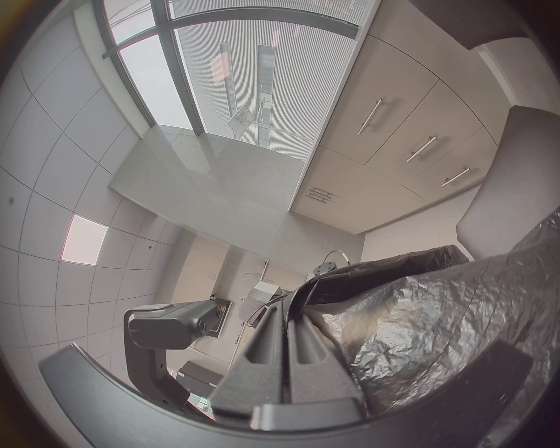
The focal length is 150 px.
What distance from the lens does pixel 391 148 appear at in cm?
47.0

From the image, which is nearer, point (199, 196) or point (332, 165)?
point (332, 165)

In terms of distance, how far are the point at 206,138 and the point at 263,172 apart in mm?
792

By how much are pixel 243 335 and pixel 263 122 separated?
335.0 cm

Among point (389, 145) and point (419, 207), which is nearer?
point (389, 145)

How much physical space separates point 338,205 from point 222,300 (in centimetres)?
272.7

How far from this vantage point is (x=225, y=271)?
2872 mm

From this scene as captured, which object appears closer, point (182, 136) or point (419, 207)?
point (419, 207)

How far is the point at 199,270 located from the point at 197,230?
5.974 feet

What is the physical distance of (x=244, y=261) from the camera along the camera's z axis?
9.764ft

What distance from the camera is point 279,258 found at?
122.8 centimetres

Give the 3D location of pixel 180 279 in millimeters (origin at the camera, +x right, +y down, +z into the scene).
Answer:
(-1863, 1037, 2510)

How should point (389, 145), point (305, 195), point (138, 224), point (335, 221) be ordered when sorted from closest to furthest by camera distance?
point (389, 145) → point (305, 195) → point (335, 221) → point (138, 224)

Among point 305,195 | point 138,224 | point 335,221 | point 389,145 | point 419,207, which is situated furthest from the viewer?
point 138,224

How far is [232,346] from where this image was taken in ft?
8.073

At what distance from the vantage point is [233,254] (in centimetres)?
298.0

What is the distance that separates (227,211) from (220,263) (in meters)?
1.752

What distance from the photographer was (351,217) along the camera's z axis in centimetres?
108.6

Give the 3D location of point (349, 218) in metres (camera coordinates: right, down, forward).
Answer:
(0.530, -0.046, 1.110)

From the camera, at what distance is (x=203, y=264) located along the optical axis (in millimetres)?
2639

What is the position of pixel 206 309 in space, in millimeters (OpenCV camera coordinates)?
(-96, 111, 175)

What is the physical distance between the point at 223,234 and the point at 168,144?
4.239 ft

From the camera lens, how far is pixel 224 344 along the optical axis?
2.451 metres
